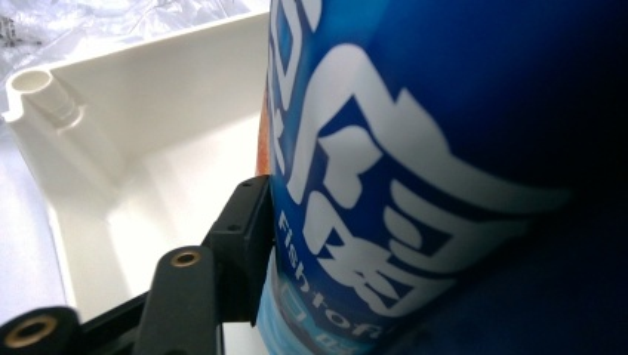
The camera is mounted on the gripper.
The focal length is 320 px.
Q1. I'd like the distance from the camera to the white tray at x=148, y=148. Report lengths in cm.
A1. 23 cm

Q2. Is the spot at x=110, y=88 nearer the camera than the spot at x=196, y=153, or is it the reverse?
A2. The spot at x=110, y=88

Q3. Does the camera see the spot at x=61, y=218 from a shorter distance than the spot at x=194, y=117? Return a boolean.
A3. True

Q4. What distance separates the spot at x=196, y=153 from the white tray at x=148, y=148, in cm?
A4. 3 cm

Q5. Where along the depth axis is the spot at x=159, y=157, counting from the camera, in cm?
A5. 23 cm

Q6. Check which of the spot at x=15, y=18 and the spot at x=141, y=45 is farther from the camera.
A6. The spot at x=15, y=18

